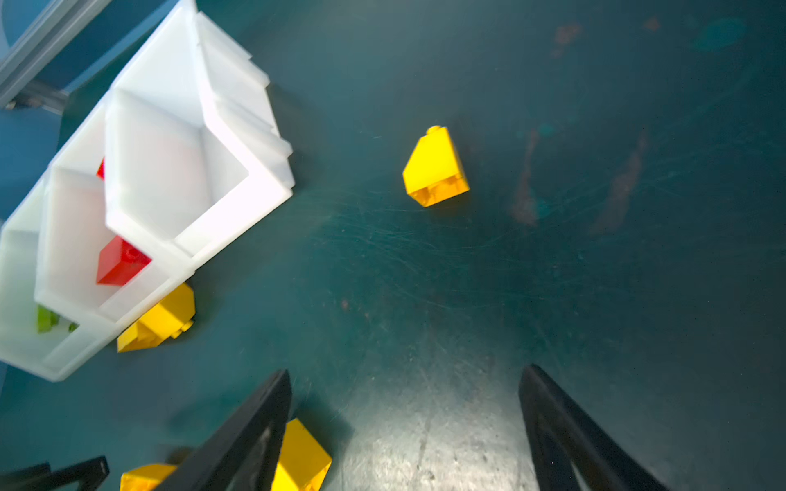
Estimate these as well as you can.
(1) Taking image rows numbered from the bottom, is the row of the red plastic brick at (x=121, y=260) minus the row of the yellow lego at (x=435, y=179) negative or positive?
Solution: negative
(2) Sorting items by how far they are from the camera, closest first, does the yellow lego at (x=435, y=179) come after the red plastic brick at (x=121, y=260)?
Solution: no
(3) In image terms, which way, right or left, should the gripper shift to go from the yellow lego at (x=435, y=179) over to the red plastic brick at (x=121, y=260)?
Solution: left
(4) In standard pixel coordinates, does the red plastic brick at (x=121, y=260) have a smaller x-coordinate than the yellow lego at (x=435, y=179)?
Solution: yes
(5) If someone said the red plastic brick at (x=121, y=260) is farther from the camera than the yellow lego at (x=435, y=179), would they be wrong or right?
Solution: right
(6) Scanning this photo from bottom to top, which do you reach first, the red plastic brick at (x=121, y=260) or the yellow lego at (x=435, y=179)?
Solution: the red plastic brick
